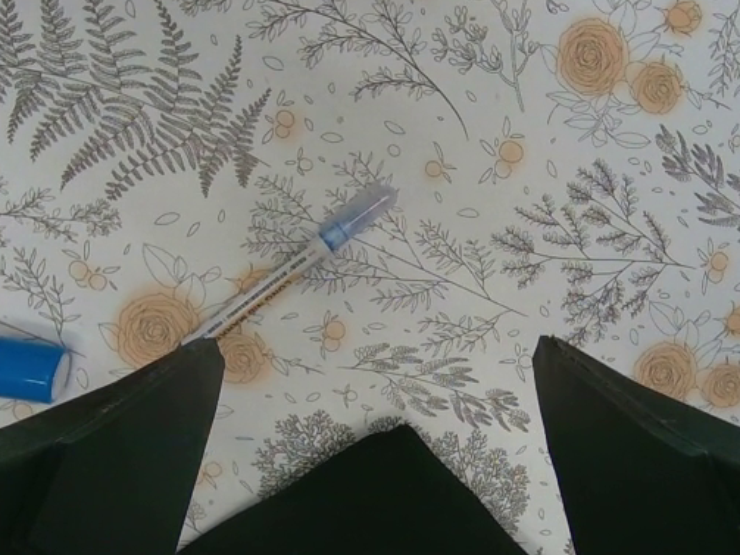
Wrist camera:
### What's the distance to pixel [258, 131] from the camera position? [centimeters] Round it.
Its depth is about 28 cm.

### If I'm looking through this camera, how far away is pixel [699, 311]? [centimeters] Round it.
About 32 cm.

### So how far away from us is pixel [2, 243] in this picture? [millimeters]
Depth: 278 mm.

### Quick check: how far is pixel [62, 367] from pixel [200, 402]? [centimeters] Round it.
It comes to 18 cm.

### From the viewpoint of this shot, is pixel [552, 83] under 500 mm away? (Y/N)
Y

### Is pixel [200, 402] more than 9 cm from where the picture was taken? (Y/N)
Y

